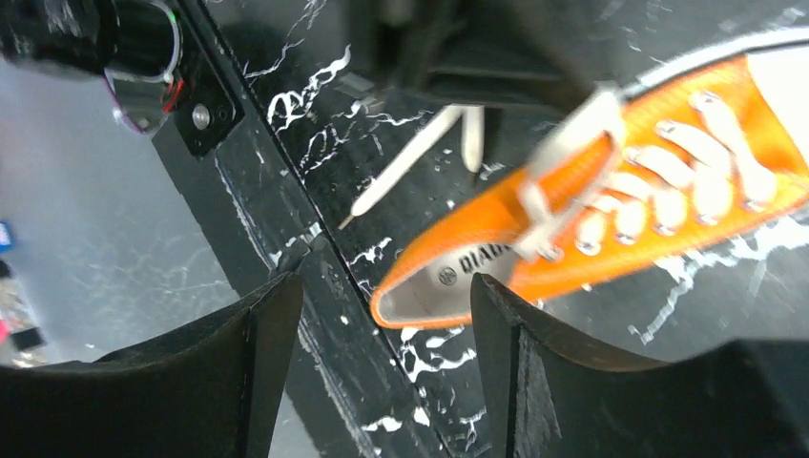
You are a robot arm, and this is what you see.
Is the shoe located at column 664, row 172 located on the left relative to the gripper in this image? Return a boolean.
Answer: False
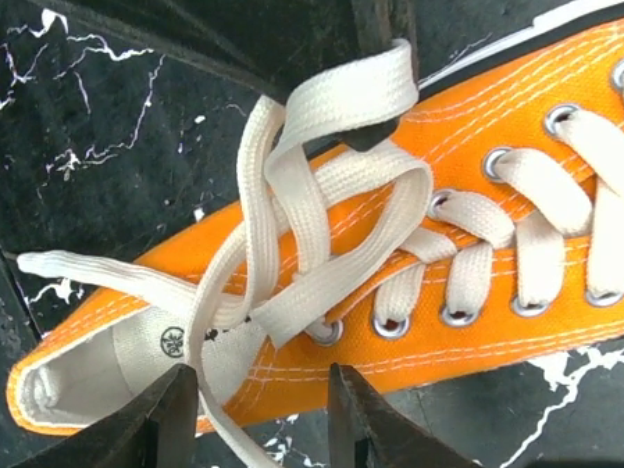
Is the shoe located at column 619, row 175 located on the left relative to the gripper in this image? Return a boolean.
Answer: False
